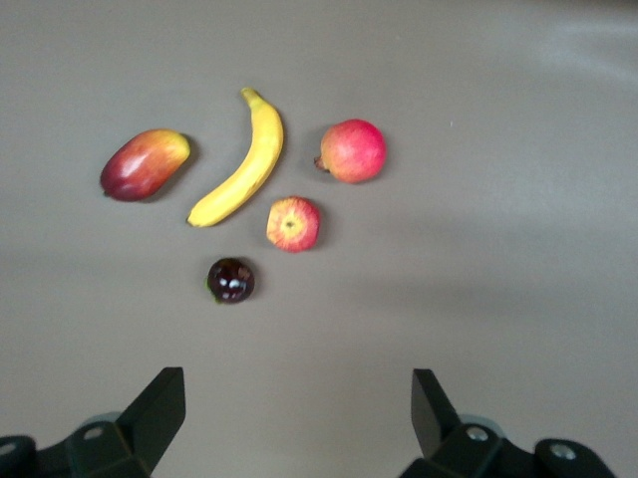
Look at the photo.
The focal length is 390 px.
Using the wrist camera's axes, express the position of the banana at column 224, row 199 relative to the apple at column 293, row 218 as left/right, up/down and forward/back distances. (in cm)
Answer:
left: 8.8 cm / up: 2.6 cm / forward: 2.7 cm
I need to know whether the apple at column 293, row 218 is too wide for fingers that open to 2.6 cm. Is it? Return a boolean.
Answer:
true
